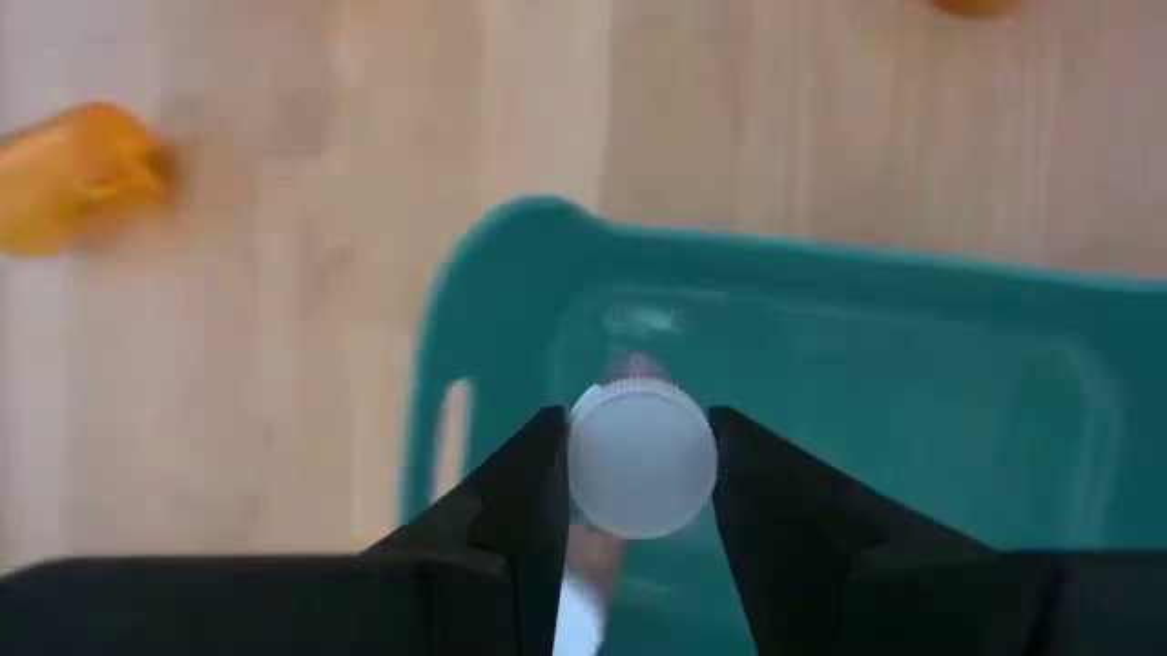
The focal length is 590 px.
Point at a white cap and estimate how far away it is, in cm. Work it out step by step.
Position in the image: (642, 449)
Opposite edges: (641, 378), (641, 538)
Span in pixels = 538 - 378 = 160 px
Real span: about 2.8 cm
Depth = focal length * real span / span in pixels = 590 * 2.8 / 160 = 10.3 cm
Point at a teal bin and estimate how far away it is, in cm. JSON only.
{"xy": [958, 374], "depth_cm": 18.5}
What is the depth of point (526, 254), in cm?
15.0
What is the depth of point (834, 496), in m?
0.070
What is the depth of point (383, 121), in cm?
22.2
